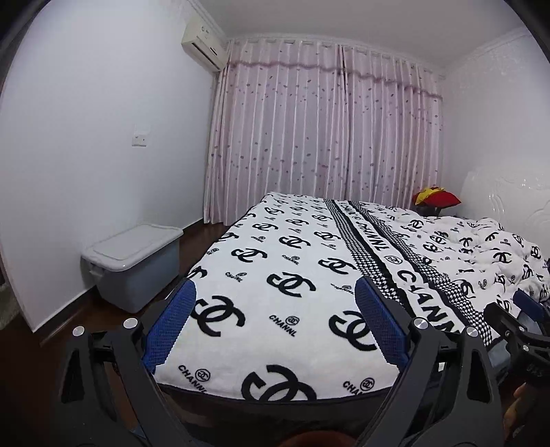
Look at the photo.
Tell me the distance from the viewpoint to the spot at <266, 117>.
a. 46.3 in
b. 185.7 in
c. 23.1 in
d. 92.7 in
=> d. 92.7 in
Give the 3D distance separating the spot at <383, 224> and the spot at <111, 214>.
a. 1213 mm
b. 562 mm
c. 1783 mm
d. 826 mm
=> c. 1783 mm
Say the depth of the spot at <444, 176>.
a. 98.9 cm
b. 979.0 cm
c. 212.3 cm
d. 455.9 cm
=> c. 212.3 cm
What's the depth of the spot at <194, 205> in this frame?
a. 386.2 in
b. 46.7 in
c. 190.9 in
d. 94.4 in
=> d. 94.4 in
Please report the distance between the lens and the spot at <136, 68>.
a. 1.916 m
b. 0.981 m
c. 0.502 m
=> b. 0.981 m
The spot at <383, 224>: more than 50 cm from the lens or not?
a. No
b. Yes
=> b. Yes
